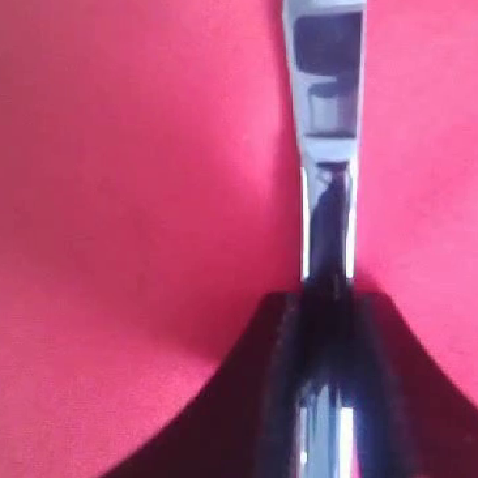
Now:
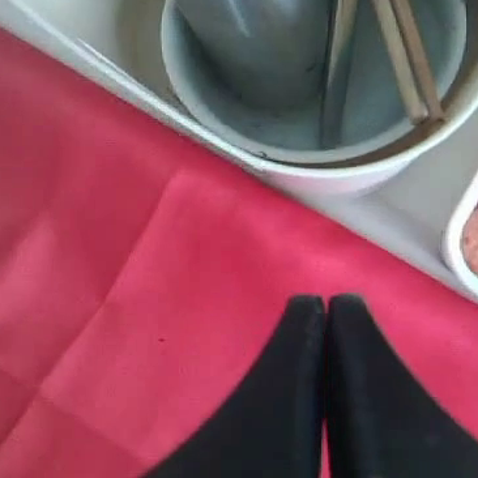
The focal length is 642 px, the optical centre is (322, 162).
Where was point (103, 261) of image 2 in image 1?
out of view
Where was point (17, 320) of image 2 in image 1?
out of view
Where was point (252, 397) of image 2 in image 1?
on the gripper
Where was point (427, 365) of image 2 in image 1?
out of view
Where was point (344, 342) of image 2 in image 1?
on the gripper
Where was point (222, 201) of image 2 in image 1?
out of view
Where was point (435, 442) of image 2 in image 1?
on the gripper
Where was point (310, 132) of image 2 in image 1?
out of view
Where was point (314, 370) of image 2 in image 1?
on the gripper
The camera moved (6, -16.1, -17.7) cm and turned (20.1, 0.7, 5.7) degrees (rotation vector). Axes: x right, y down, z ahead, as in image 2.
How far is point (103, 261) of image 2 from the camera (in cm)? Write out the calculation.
Match in image 1: out of view, so can't triangulate
Depth by eye ≈ 31.1 cm
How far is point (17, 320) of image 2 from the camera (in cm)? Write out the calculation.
Match in image 1: out of view, so can't triangulate
Depth by eye ≈ 30.7 cm
